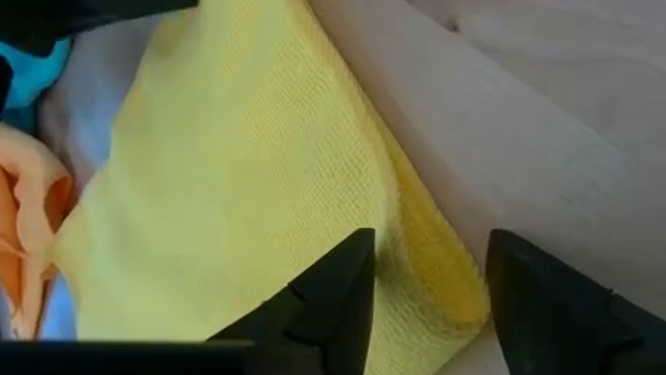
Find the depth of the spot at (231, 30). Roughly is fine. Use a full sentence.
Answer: Seen from the camera, the spot at (231, 30) lies at a depth of 6 in.
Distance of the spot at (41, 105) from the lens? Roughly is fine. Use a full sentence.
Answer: The camera sees the spot at (41, 105) at a depth of 16 in.
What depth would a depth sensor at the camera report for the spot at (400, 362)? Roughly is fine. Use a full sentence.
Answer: In this image, the depth of the spot at (400, 362) is roughly 4 in.
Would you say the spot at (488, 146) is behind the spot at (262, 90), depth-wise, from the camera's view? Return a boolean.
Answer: False
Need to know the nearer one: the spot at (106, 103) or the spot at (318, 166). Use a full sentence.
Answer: Looking at the spot at (106, 103) and the spot at (318, 166), the camera sits closer to the spot at (318, 166).
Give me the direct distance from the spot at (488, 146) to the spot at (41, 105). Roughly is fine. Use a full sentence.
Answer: Taking depth into account, the spot at (488, 146) and the spot at (41, 105) are 16 in apart.
